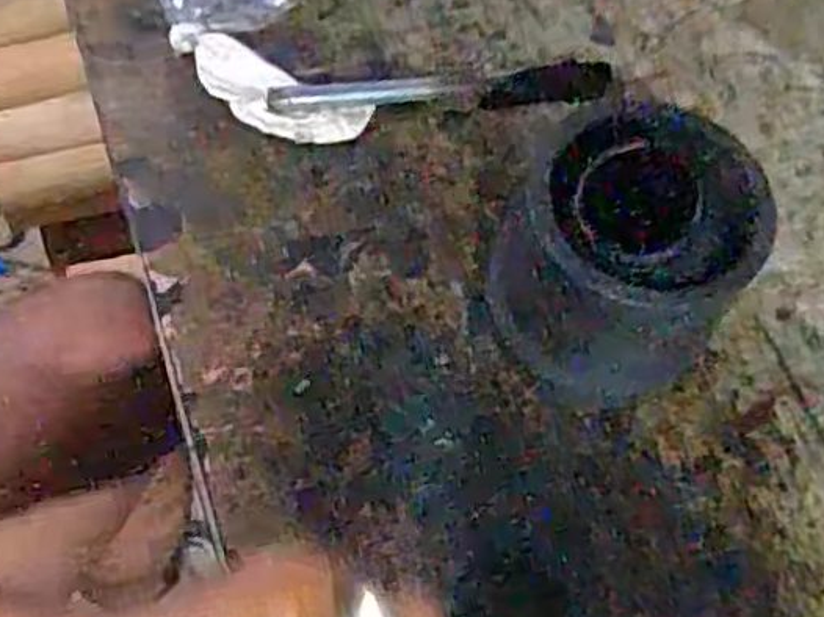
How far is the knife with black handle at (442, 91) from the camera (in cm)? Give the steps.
Edges: (266, 108), (615, 78)
Physical size ≈ 19.0 cm
Apparent size = √((615 - 266)² + (108 - 78)²) = 350 px
Focal length ≈ 980 px
Distance = focal length · physical size / apparent size = 980 · 19.0 / 350 = 53.2 cm
